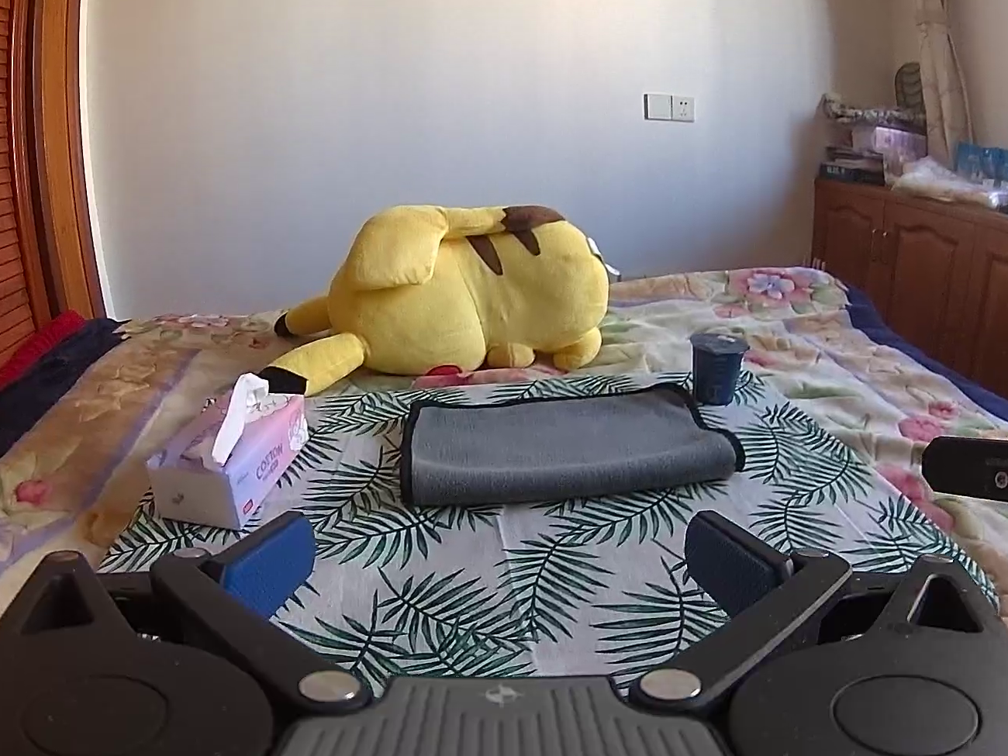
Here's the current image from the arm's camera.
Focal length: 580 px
Q1. Guess the length of the dark blue cup seen at (716,351). Tell me briefly.
A1. Roughly 8.0 cm.

Q2. How far is the grey towel seen at (539,449) from where the picture was taken? Tell me briefly.
A2. Depth: 51.8 cm.

Q3. which is deeper the yellow plush toy seen at (431,288) or the tissue box seen at (198,495)
Answer in a sentence.
A3. The yellow plush toy is farther.

